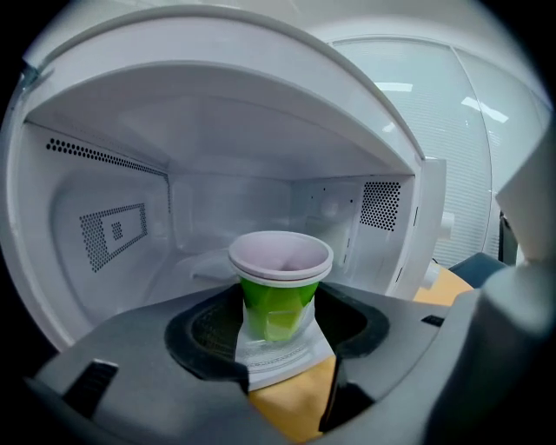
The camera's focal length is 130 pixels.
Operator: If I'm looking through this camera, how far away is point (242, 102), in cm?
Robot: About 7.1cm.
Operator: Tell me how far into the scene point (387, 265) sits, measured from the camera. Give it in cm.
Robot: About 14.4cm from the camera.
Operator: Estimate the camera's range to point (396, 201). Give it in cm.
Robot: Depth: 13.5cm.
Operator: If you stretched a string from point (242, 102) straight to point (396, 201), how long would it be, in cm?
Robot: About 19.7cm apart.
Operator: How far is point (365, 287) located from point (291, 102), in cm?
Robot: About 24.5cm apart.
